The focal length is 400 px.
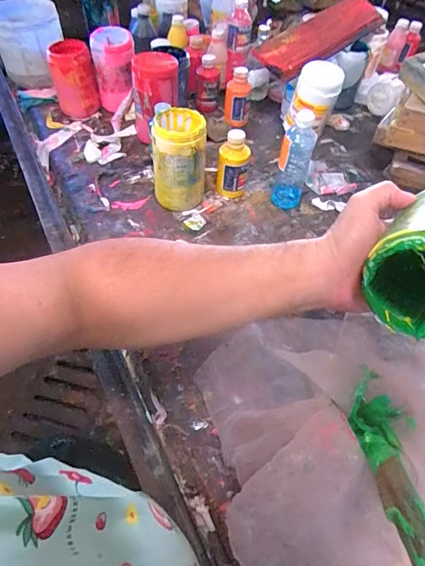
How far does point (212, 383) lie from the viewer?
0.54 meters

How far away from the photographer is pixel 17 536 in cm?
25.3

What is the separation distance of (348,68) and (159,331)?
96.1cm

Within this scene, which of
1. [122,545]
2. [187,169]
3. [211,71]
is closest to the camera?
[122,545]

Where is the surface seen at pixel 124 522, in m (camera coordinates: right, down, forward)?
(-0.074, 0.200, 0.352)

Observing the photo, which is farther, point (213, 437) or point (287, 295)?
point (213, 437)

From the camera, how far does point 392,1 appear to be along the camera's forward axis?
2037 millimetres

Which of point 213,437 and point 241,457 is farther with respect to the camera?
point 213,437

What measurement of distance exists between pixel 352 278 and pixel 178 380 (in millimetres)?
306

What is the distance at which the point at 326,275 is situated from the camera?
0.37 meters

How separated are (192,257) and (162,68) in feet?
1.98

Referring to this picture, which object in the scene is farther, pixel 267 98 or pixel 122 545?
pixel 267 98

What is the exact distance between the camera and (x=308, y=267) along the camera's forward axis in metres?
0.37

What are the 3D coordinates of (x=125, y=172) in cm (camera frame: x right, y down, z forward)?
(-18.7, -23.9, 85.7)

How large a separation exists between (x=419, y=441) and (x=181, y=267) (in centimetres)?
25.5

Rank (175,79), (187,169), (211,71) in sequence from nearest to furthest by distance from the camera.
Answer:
(187,169) < (175,79) < (211,71)

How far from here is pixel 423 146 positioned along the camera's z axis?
2.707 feet

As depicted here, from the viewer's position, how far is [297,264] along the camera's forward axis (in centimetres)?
36.9

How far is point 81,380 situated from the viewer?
660mm

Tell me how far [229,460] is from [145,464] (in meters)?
0.12

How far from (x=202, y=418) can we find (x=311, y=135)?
50.5 cm

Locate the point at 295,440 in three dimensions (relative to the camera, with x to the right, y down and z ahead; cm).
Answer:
(7.2, 13.7, 36.4)

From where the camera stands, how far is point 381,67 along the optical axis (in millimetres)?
1270
